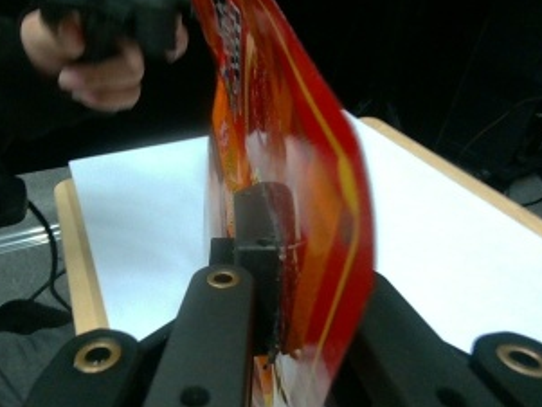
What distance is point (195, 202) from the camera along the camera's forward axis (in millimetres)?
504

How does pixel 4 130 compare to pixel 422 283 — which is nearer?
pixel 4 130

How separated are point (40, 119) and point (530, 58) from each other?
1594 millimetres

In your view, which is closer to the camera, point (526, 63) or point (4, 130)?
point (4, 130)

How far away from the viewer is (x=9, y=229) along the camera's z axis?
49.07 inches

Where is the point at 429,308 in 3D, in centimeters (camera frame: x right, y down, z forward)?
(15.4, 10.3, 40.4)

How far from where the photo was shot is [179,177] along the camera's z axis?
54.9 cm

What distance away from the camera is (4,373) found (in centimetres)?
33.0

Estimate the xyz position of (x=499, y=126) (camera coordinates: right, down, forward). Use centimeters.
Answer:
(85.3, -29.0, 156.5)

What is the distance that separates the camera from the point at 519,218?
54.1 centimetres

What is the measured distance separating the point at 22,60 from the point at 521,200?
1.867 metres

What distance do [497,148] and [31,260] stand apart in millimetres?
1737

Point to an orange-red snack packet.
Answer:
(298, 146)

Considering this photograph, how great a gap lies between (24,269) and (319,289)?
4.350 feet

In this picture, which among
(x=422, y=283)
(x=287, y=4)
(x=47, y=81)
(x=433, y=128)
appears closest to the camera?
(x=47, y=81)

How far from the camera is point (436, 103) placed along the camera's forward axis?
1556 mm

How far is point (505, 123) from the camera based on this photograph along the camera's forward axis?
1.553 m

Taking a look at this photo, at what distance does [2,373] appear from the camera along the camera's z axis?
1.081ft
